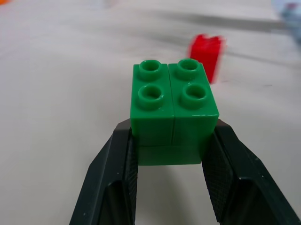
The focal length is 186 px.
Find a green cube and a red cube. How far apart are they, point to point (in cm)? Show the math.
Green cube: pixel (176, 110), depth: about 7.2 cm
Red cube: pixel (206, 55), depth: about 18.4 cm
Offset in the image plane: about 7.3 cm
Depth offset = 18.4 - 7.2 = 11.2 cm
Straight-line distance = sqrt(offset in the image plane^2 + depth offset^2) = sqrt(7.3^2 + 11.2^2) = 13.4 cm
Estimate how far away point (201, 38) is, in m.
0.199
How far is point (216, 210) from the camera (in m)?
0.071
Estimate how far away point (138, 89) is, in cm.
8.1
